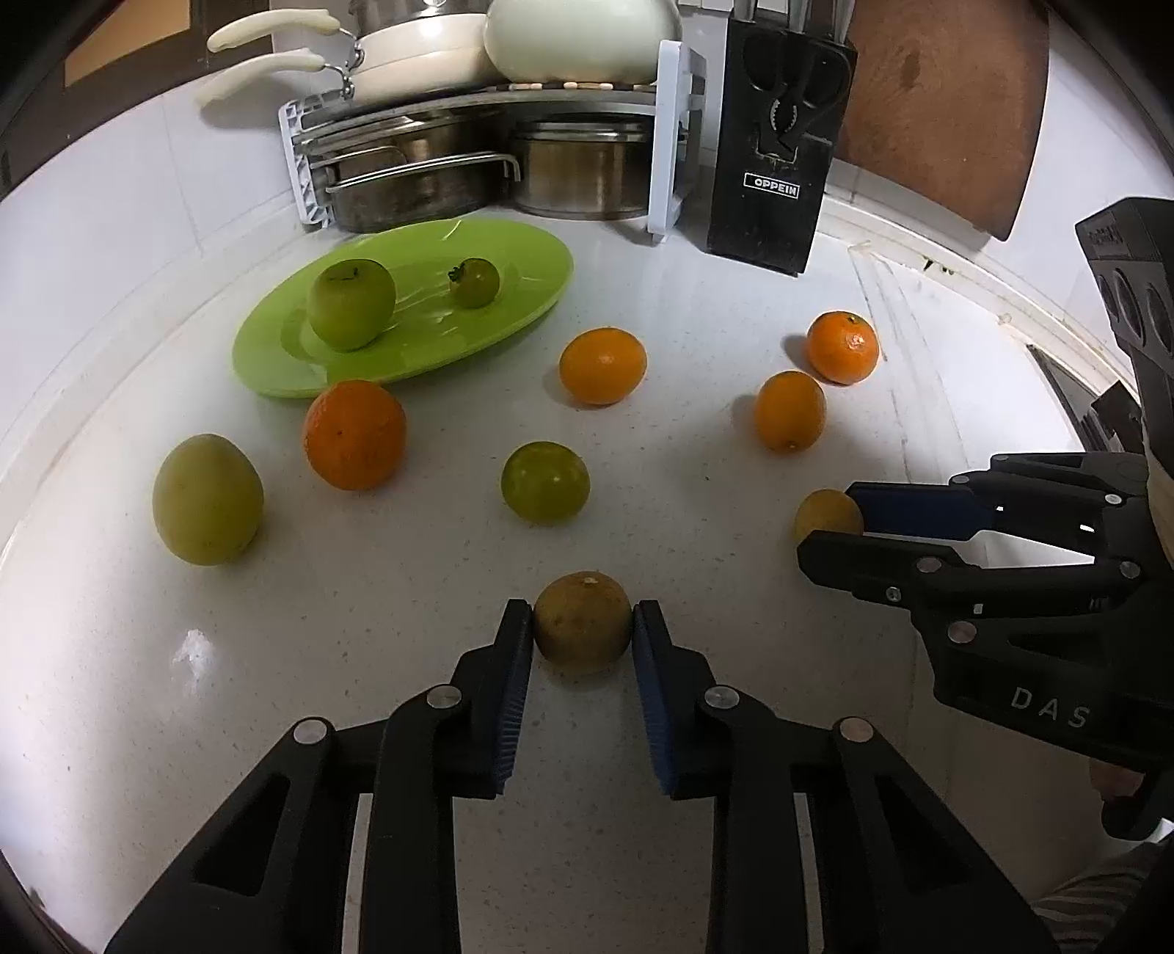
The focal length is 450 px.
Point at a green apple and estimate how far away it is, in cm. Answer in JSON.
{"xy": [351, 303], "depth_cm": 18.5}
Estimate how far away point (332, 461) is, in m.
0.141
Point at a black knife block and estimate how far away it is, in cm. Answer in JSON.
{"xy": [778, 169], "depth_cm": 24.0}
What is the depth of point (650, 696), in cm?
9.0
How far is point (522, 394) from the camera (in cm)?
19.7
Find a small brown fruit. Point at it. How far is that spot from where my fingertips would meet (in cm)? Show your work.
Where the fingertips would meet: pixel (581, 614), depth: about 13.1 cm
Small brown fruit: pixel (582, 643), depth: about 10.9 cm
Forward = object depth - fingertip depth = 10.9 - 13.1 = -2.2 cm
Right of the fingertips: about 0.0 cm
Down from the fingertips: about 0.2 cm
Total distance = sqrt(forward^2 + right^2 + down^2) = sqrt((-2.2)^2 + 0.0^2 + 0.2^2) = 2.2 cm
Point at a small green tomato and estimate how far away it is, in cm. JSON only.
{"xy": [475, 281], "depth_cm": 22.2}
